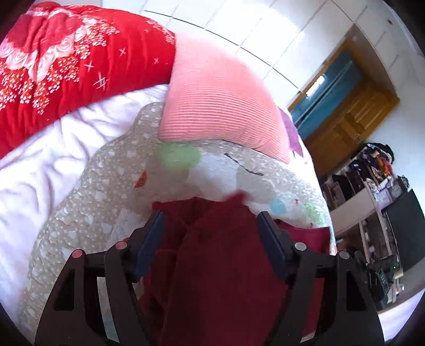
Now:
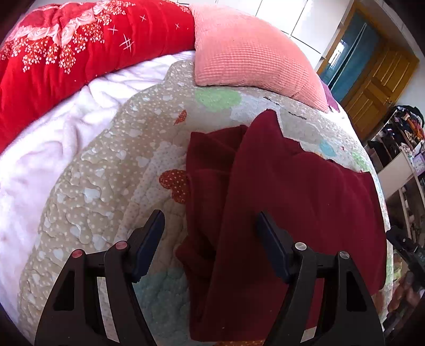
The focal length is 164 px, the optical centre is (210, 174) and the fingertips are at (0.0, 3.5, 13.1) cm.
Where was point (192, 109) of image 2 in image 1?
[152, 170]
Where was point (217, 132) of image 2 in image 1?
[172, 202]
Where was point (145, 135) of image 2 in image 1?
[109, 200]
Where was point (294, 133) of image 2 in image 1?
[246, 194]
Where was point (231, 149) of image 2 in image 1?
[184, 223]
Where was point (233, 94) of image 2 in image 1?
[193, 152]
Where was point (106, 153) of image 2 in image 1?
[76, 216]
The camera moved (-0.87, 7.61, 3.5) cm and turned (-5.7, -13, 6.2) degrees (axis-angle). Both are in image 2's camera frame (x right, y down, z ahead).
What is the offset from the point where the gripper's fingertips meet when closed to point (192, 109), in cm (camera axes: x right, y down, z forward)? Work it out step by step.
In image 1: (152, 170)
Lens distortion: too large to triangulate
Estimated depth ≈ 24.1 cm
Right of the camera ≈ -2.8 cm
Down from the camera ≈ -10.2 cm
Offset = (right, down, depth) − fingertips = (-2.8, -10.2, 24.1) − (0.0, 3.5, 13.1) = (-2.8, -13.7, 11.0) cm
Would closing now pinch that exact spot? no
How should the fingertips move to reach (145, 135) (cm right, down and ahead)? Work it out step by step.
In image 1: (109, 200)
Lens distortion: too large to triangulate
Estimated depth ≈ 19.1 cm
Right of the camera ≈ -8.1 cm
Down from the camera ≈ -4.9 cm
Offset = (right, down, depth) − fingertips = (-8.1, -4.9, 19.1) − (0.0, 3.5, 13.1) = (-8.1, -8.4, 6.0) cm
Would closing now pinch that exact spot? no
